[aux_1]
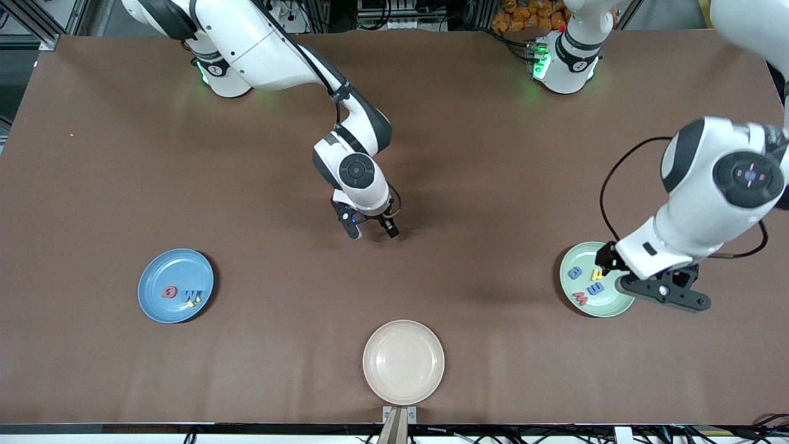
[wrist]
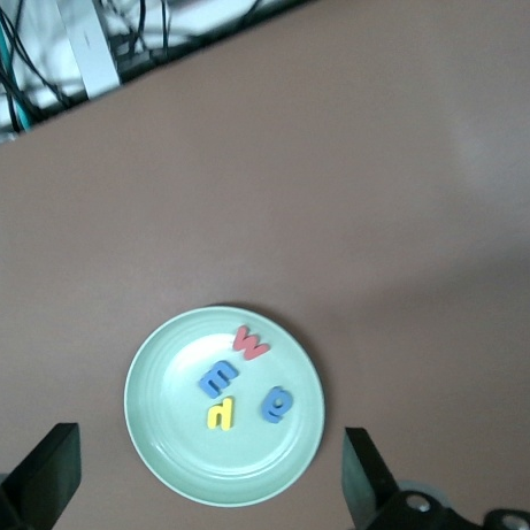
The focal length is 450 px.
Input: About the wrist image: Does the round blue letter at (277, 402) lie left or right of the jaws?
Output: right
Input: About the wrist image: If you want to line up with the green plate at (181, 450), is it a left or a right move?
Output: left
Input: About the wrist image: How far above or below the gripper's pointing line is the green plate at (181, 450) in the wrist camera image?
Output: down by 141 mm
